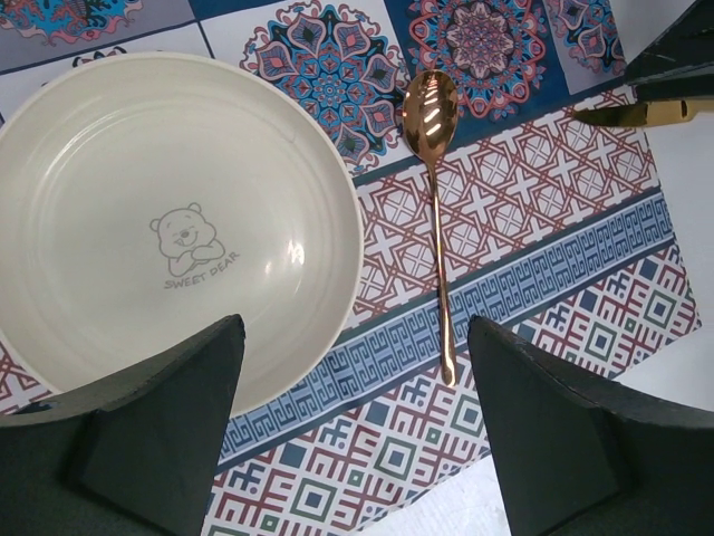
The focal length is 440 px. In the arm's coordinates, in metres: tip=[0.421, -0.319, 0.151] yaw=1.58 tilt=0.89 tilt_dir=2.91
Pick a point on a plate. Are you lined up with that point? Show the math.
Plate: at (176, 198)
Where the gripper would land if lowered vertically: (298, 296)
Error right in the picture ≈ -0.071 m
Error up in the picture ≈ 0.059 m
Picture right, in the arm's axes = (cos(yaw), sin(yaw)) = (cos(1.58), sin(1.58)) = (-0.009, 1.000)
Picture up, in the arm's axes = (-sin(yaw), cos(yaw)) = (-1.000, -0.009)
Move = error right × picture right + error up × picture up = -0.071 × (-0.009, 1.000) + 0.059 × (-1.000, -0.009) = (-0.058, -0.072) m
Target = tip + move = (0.421, -0.319) + (-0.058, -0.072) = (0.363, -0.391) m
Length of the move = √((-0.058)² + (-0.072)²) = 0.092 m
Lined up (within 0.02 m)? 0.092 ≥ 0.02, so no
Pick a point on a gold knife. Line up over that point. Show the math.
Gold knife: at (661, 112)
Where the gripper would land if lowered vertically: (298, 296)
Error right in the picture ≈ 0.251 m
Error up in the picture ≈ 0.127 m
Picture right, in the arm's axes = (cos(yaw), sin(yaw)) = (cos(1.58), sin(1.58)) = (-0.009, 1.000)
Picture up, in the arm's axes = (-sin(yaw), cos(yaw)) = (-1.000, -0.009)
Move = error right × picture right + error up × picture up = 0.251 × (-0.009, 1.000) + 0.127 × (-1.000, -0.009) = (-0.129, 0.250) m
Target = tip + move = (0.421, -0.319) + (-0.129, 0.250) = (0.292, -0.069) m
Length of the move = √((-0.129)² + 0.250²) = 0.281 m
Lined up to begin with (within 0.02 m)? 0.281 ≥ 0.02, so no
